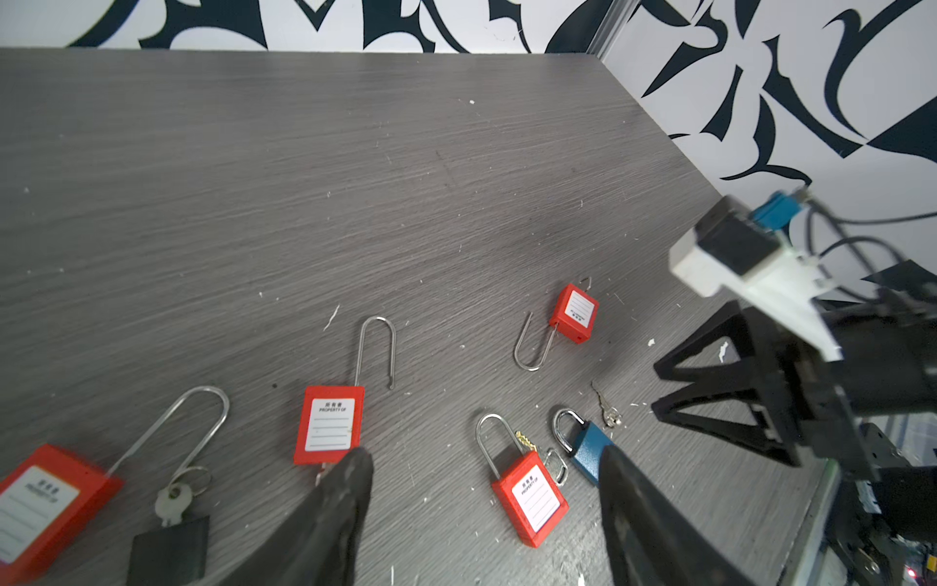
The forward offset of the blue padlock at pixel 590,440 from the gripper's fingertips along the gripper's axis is 0.132 m.
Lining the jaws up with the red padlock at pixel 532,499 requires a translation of 0.040 m right and 0.155 m down.
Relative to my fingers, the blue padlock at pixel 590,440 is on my right.
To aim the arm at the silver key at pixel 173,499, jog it 0.179 m left and 0.106 m down.
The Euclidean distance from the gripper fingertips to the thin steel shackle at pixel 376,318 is 0.210 m.
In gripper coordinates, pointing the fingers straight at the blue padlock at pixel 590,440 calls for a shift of 0.097 m right and 0.155 m down.
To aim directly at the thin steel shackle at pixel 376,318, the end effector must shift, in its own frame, down.
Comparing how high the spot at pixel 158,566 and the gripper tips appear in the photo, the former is lower.
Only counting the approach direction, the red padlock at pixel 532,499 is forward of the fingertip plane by 0.086 m.
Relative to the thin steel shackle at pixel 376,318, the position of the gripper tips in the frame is lower.
